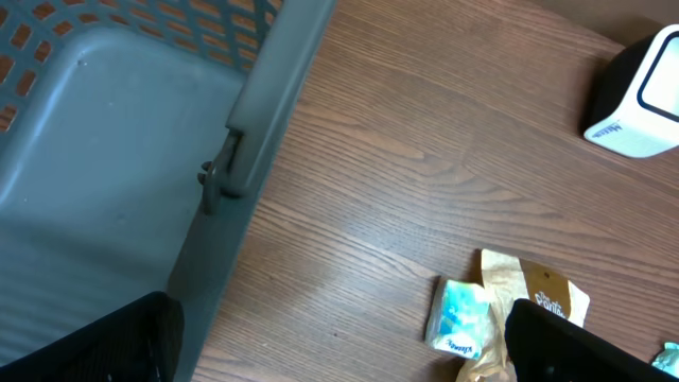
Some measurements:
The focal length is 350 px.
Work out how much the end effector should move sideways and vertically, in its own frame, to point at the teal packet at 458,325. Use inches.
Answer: 4.7 inches to the right and 8.0 inches down
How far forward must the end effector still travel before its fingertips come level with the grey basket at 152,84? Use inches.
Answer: Around 11.5 inches
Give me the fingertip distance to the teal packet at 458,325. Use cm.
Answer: Around 29.9 centimeters
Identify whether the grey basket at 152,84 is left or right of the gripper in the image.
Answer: Left
